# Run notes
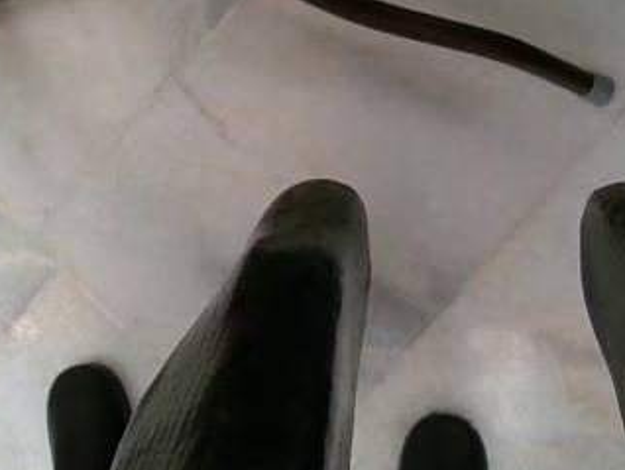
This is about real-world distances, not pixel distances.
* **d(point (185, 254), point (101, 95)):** 6.7 inches
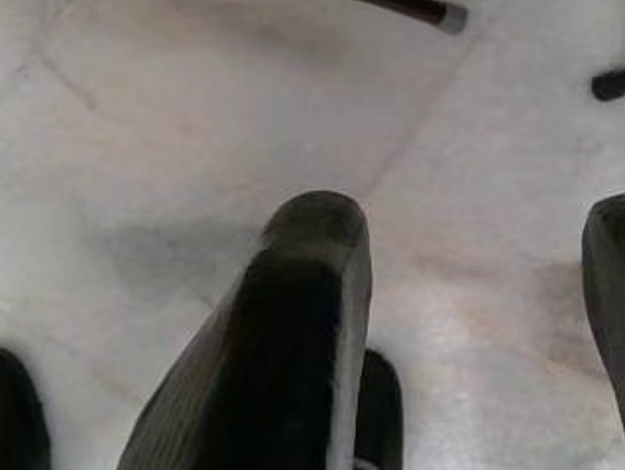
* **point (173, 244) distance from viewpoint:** 26.9 inches
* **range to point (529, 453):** 25.1 inches
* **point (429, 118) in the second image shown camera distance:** 26.5 inches
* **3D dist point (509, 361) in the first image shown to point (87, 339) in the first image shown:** 14.1 inches
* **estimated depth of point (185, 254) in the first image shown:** 27.4 inches
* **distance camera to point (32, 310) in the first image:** 28.1 inches
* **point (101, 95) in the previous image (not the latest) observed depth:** 28.7 inches
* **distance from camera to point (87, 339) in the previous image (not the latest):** 27.7 inches
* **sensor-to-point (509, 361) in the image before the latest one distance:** 25.3 inches
